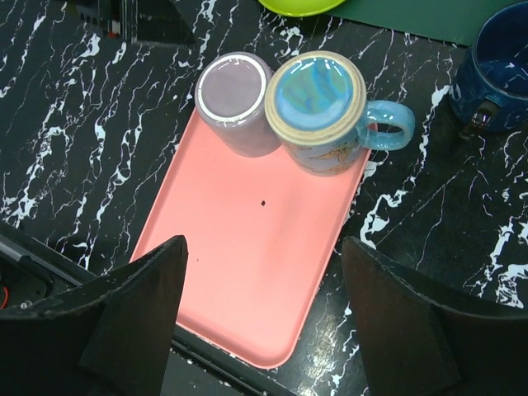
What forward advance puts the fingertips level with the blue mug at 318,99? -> 5.8 inches
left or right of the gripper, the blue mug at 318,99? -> Right
